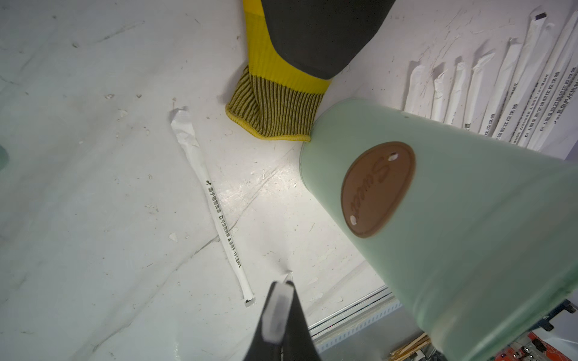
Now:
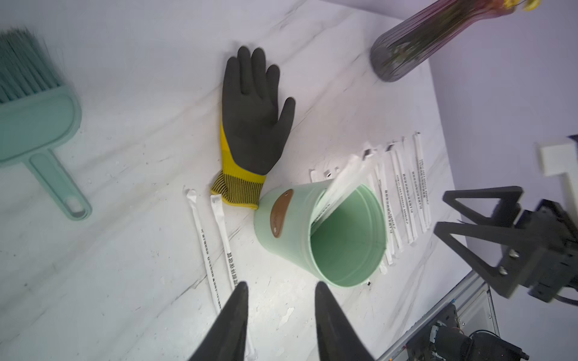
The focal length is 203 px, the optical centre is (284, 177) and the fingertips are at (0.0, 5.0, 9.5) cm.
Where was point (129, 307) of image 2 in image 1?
[137, 266]
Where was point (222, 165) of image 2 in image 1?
[248, 51]
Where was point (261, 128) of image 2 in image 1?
out of view
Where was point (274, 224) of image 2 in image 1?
[351, 209]
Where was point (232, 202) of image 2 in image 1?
[267, 134]
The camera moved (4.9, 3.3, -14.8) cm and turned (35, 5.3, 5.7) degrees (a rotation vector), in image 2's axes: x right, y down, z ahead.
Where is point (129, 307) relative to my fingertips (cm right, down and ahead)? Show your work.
In image 1: (137, 266)
Lens distortion: small
Without the rotation = (137, 266) rotated by (-35, -5.3, -5.7) degrees = (-20, 590)
Shift in y = 590 - 307 = 283 px
Pixels from centre = 590 - 177 = 413 px
Depth = (focal length * move down - pixels from centre * move ahead) / shift = (203 * 3.3 - 413 * (-14.8)) / 283 = (669.9 - (-6112.4)) / 283 = 6782.3 / 283 = 24.0 cm
Right of the camera ~ -18.3 cm
Down from the camera ~ 14.4 cm
From the fingertips = (right, down, depth) - fingertips = (-18.3, 14.4, 24.0) - (0.0, 5.0, 9.5) = (-18.3, 9.4, 14.5) cm
Between the fingers? no
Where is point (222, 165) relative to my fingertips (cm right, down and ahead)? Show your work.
In image 1: (248, 51)
Lens distortion: small, but non-square pixels can throw off triangulation
Depth ~ 29.8 cm
Right of the camera = (x - centre x) * depth / focal length = (222 - 284) * 29.8 / 203 = -9.1 cm
Down from the camera = (y - centre y) * depth / focal length = (165 - 177) * 29.8 / 203 = -1.8 cm
From the fingertips = (right, down, depth) - fingertips = (-9.1, -1.8, 29.8) - (0.0, 5.0, 9.5) = (-9.1, -6.8, 20.3) cm
Between the fingers? no
